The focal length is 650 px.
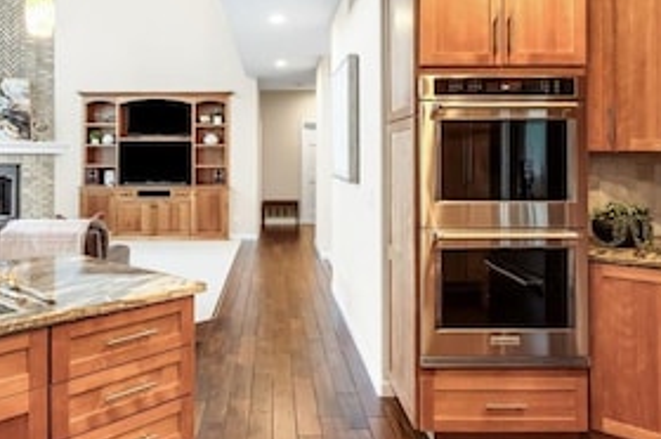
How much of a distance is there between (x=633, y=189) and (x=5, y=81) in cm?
919

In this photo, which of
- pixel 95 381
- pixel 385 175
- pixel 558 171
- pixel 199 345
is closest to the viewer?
pixel 95 381

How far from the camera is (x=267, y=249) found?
29.7 ft

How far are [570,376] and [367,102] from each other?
79.5 inches

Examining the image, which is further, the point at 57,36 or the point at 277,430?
the point at 57,36

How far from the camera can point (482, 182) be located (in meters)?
2.89

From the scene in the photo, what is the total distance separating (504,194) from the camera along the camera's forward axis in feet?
9.52

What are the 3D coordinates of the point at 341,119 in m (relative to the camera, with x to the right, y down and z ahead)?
(0.07, -0.84, 5.35)

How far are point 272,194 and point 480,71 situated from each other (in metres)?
9.51

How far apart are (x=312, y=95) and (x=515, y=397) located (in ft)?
31.5

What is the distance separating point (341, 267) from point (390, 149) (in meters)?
2.39

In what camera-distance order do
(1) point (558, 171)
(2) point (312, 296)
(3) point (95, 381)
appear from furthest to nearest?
(2) point (312, 296) > (1) point (558, 171) > (3) point (95, 381)

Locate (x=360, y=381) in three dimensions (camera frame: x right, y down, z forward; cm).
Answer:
(15, 91, 389)

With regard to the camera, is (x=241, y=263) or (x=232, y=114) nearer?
(x=241, y=263)

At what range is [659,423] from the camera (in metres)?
2.90

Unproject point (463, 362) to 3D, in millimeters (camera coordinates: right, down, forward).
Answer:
(563, 605, 2973)

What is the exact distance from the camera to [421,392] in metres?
2.99

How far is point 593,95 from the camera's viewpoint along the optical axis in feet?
10.1

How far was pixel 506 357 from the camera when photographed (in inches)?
117

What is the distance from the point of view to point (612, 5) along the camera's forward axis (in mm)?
3053

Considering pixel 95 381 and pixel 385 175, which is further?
pixel 385 175

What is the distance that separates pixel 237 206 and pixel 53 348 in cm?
863

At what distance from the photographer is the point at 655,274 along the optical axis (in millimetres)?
2840
